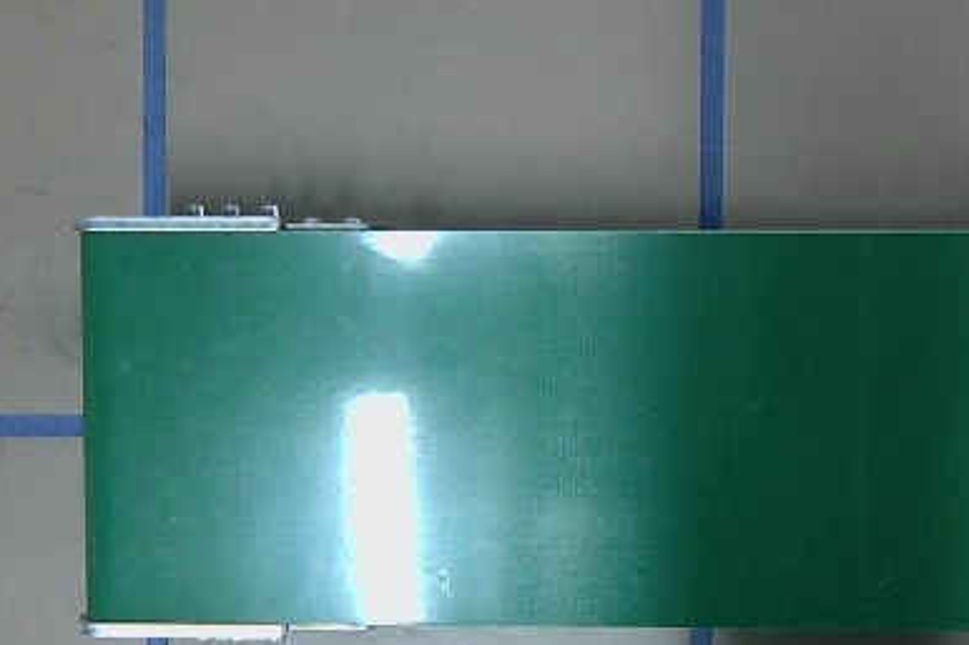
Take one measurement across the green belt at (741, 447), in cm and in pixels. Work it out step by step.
Real span: about 14.7 cm
Endpoints: (741, 624), (742, 233)
Span in the image = sqrt((742 - 741)^2 + (624 - 233)^2) = 391 px
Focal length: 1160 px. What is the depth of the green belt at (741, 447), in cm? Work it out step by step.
Depth = focal length * real span / span in the image = 1160 * 14.7 / 391 = 43.6 cm
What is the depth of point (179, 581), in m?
0.444
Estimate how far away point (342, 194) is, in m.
0.506
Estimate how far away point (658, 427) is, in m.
0.435
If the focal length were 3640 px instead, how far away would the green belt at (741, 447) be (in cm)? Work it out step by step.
Depth = focal length * real span / span in the image = 3640 * 14.7 / 391 = 136.8 cm
